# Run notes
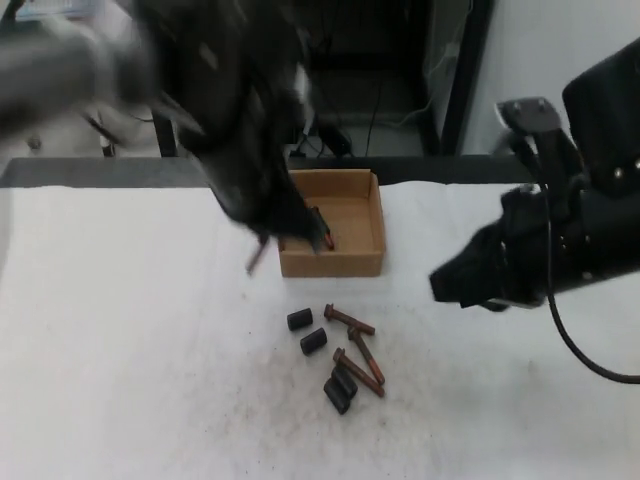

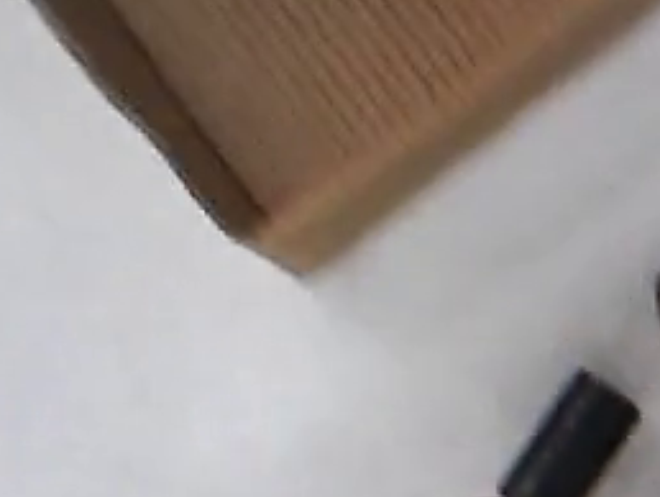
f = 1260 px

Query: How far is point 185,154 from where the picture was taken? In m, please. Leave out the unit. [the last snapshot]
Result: 0.297
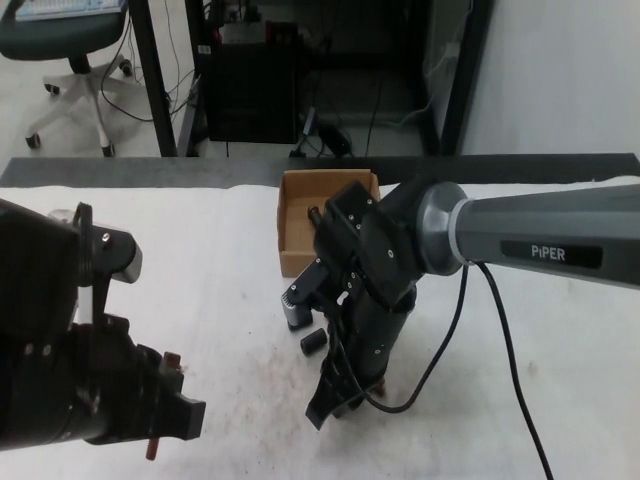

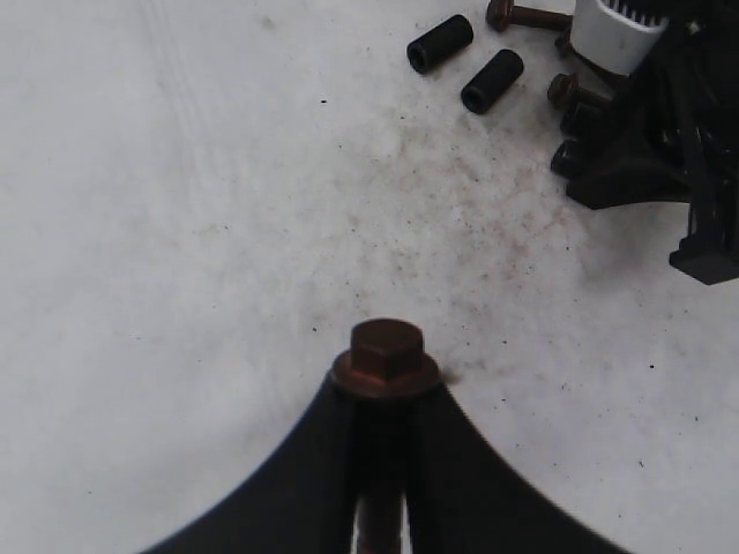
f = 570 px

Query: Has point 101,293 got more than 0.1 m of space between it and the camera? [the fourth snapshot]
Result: yes
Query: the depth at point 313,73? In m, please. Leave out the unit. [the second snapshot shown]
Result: 0.320
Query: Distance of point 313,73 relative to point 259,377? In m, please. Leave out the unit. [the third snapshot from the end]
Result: 0.077
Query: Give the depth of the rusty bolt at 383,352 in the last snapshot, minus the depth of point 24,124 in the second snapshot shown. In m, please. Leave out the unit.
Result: -0.234
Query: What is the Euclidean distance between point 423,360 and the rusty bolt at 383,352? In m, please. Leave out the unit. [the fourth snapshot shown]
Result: 0.014
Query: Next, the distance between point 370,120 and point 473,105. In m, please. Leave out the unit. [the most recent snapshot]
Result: 0.057
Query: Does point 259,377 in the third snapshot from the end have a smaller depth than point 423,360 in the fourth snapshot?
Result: no
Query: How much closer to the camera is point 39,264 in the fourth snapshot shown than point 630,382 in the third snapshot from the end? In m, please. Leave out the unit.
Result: 0.039
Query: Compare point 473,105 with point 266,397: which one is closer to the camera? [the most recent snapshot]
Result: point 266,397
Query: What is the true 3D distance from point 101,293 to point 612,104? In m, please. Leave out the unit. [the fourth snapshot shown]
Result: 0.254
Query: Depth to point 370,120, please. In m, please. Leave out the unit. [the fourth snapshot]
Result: 0.301
